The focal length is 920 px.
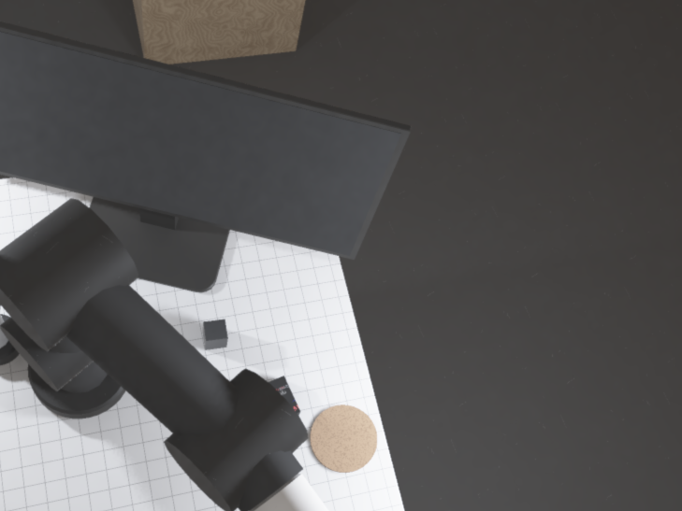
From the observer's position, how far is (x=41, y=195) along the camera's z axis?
1446 millimetres

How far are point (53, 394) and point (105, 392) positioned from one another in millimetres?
70

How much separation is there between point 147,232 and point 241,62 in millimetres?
1209

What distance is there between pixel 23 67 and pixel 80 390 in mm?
457

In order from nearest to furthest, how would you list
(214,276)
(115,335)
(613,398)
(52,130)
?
(115,335) → (52,130) → (214,276) → (613,398)

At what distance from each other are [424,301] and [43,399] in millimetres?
1230

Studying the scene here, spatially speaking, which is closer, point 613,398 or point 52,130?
point 52,130

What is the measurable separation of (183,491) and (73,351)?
0.305 meters

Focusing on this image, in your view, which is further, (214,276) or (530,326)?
(530,326)

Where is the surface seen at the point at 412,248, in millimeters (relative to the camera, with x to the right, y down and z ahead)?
(186, -17, 2396)

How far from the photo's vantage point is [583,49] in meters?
2.750

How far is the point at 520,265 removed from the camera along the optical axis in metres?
2.427

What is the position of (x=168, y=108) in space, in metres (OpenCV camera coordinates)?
(-0.207, -0.177, 1.108)

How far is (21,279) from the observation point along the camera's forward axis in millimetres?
882

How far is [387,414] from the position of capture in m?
2.209

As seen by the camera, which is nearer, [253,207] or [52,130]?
[52,130]

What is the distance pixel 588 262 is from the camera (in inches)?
97.01

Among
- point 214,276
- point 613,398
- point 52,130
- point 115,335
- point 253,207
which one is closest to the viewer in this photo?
point 115,335

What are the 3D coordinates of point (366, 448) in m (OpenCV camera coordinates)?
(0.038, 0.288, 1.364)

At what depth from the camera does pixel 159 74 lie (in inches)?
41.15

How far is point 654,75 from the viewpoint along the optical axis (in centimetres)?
275.6

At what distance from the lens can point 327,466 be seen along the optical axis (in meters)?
1.344

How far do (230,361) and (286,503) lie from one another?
1.444ft
